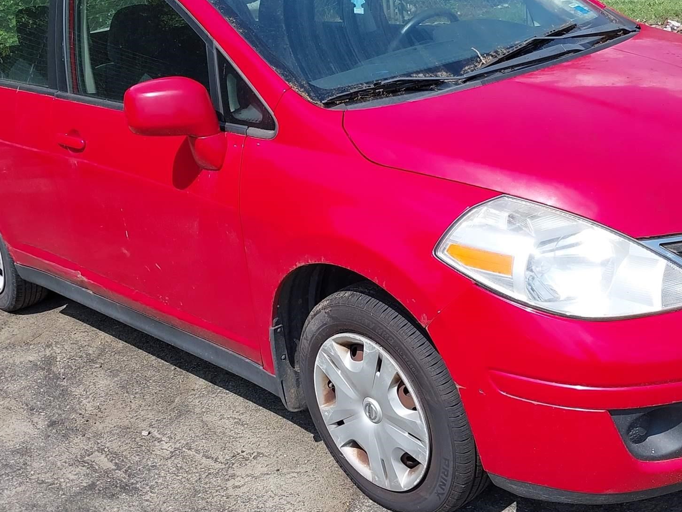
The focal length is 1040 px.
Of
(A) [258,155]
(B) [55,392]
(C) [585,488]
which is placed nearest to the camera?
(C) [585,488]

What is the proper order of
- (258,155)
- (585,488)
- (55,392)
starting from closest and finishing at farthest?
(585,488), (258,155), (55,392)

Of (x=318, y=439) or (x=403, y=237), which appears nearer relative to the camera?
(x=403, y=237)

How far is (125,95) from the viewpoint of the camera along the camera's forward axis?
128 inches

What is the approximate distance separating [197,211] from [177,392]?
1.07 meters

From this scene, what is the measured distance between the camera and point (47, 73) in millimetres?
4221

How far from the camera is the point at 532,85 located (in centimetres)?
320

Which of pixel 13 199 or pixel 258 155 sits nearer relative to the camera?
pixel 258 155

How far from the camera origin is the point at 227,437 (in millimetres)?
3831

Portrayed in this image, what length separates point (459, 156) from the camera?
2.78 metres

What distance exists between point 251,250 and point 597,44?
1466 millimetres

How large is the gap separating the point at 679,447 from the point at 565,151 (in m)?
0.82

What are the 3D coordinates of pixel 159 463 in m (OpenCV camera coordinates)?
(-0.64, 0.74, 3.72)

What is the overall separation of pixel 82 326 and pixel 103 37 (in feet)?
5.51

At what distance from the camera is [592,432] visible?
8.42 feet

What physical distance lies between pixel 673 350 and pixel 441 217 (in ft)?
2.21

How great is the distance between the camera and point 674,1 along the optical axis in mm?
14653

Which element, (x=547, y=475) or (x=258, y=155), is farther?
(x=258, y=155)

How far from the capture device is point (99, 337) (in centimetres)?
493

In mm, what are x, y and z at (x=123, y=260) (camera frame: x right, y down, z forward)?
(-830, 16, 3986)

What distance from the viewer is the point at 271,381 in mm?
3497

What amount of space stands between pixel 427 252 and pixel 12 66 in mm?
2569

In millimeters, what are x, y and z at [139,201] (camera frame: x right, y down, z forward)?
(-719, -193, 3725)
